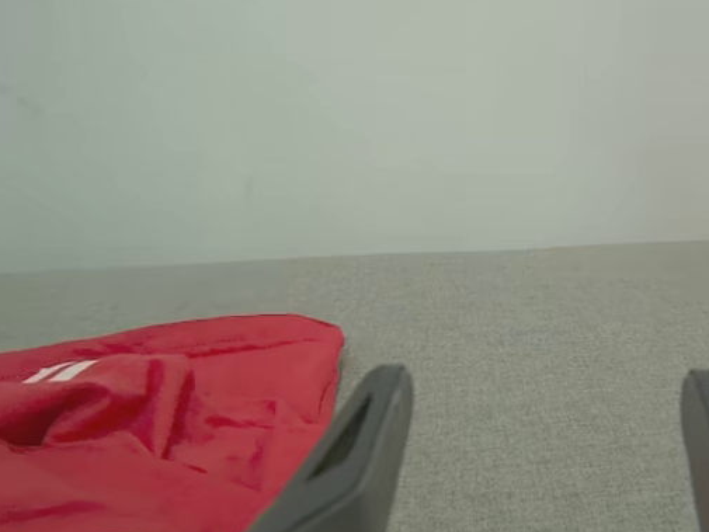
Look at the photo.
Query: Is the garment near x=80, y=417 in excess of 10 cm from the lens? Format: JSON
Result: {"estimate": true}
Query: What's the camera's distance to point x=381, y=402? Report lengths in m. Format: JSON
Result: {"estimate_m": 0.098}
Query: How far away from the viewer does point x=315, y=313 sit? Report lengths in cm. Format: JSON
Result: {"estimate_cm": 39.4}
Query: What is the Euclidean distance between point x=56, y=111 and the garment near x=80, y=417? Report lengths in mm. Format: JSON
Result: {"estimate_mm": 469}
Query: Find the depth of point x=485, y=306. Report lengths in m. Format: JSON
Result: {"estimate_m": 0.384}
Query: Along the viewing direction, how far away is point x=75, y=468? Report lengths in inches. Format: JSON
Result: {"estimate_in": 8.6}
